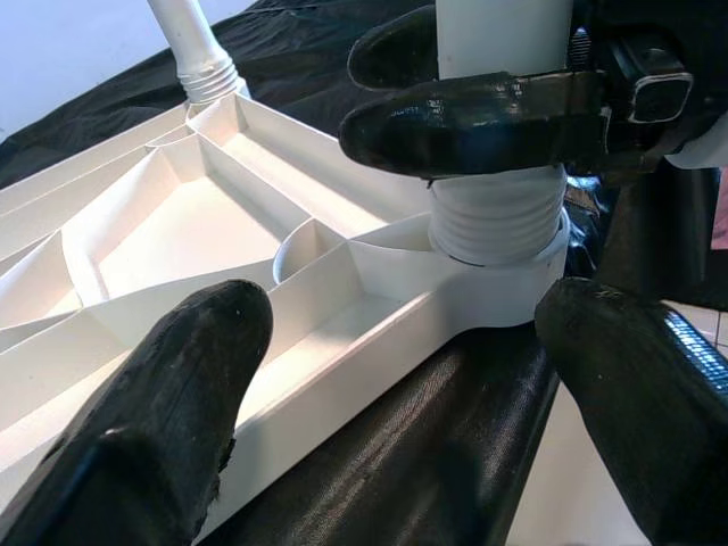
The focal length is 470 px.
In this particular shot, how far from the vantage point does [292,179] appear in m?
0.30

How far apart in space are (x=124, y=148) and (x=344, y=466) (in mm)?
331

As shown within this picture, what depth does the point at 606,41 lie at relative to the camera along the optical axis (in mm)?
108

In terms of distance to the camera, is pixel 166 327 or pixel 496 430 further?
pixel 496 430

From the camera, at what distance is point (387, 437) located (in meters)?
0.16

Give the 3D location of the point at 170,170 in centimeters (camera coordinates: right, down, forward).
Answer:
(-14.8, -7.6, 33.6)

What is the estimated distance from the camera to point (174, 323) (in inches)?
2.85

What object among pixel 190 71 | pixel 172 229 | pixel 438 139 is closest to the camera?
pixel 438 139

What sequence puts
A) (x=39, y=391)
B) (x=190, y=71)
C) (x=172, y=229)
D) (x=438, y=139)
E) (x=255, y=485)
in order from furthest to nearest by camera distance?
(x=190, y=71)
(x=172, y=229)
(x=39, y=391)
(x=255, y=485)
(x=438, y=139)

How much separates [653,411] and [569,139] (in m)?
0.07

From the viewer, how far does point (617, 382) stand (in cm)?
7.4

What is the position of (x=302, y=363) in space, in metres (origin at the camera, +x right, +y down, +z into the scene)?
(-0.027, 0.037, 0.184)

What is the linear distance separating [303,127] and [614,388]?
0.26m

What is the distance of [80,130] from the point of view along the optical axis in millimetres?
503

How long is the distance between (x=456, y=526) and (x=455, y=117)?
118mm

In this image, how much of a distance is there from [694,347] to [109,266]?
0.956ft

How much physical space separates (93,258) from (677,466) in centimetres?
30.5

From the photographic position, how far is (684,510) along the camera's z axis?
0.06 meters

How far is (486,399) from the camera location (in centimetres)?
16.2

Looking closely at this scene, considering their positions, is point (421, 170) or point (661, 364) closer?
point (661, 364)

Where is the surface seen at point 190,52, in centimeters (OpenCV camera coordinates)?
(-14.3, -17.5, 36.1)

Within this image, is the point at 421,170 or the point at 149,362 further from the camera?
the point at 421,170

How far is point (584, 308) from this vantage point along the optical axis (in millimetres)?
84
